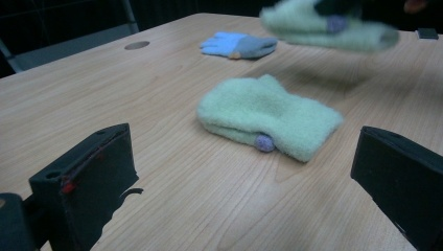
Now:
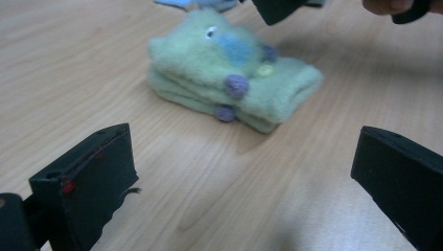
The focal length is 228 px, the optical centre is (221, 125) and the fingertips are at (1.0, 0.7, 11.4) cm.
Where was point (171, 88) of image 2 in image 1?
[216, 122]
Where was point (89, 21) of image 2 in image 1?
[149, 72]
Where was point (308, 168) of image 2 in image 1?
[349, 198]
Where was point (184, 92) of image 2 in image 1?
[227, 125]
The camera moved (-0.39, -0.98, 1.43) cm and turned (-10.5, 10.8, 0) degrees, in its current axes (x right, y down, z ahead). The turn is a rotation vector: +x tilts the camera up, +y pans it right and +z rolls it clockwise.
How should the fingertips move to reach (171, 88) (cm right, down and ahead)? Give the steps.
Match in image 1: (216, 122)
Lens distortion: small
Corrected for the turn = (216, 122) rotated by (10.5, -10.8, 0) degrees = (172, 79)
Shift in y = 79 − 88 = -9 px, too small to triangulate
Estimated depth ≈ 17.0 cm
Right of the camera = (x − centre x) × depth / focal length = (171 − 221) × 17.0 / 228 = -3.7 cm
Down from the camera = (y − centre y) × depth / focal length = (88 − 125) × 17.0 / 228 = -2.8 cm
Offset = (right, down, depth) − fingertips = (-3.7, -2.8, 17.0) − (1.0, 0.7, 11.4) = (-4.7, -3.5, 5.6) cm
Between the fingers? no
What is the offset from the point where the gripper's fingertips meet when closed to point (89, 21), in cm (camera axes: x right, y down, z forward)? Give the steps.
Match in image 1: (149, 72)
Lens distortion: small
Corrected for the turn = (149, 72) rotated by (10.5, -10.8, 0) degrees = (91, 18)
Shift in y = 18 − 21 = -3 px, too small to triangulate
Estimated depth ≈ 27.4 cm
Right of the camera ≈ -16.1 cm
Down from the camera ≈ -12.7 cm
Offset = (right, down, depth) − fingertips = (-16.1, -12.7, 27.4) − (1.0, 0.7, 11.4) = (-17.1, -13.4, 16.0) cm
Between the fingers? no
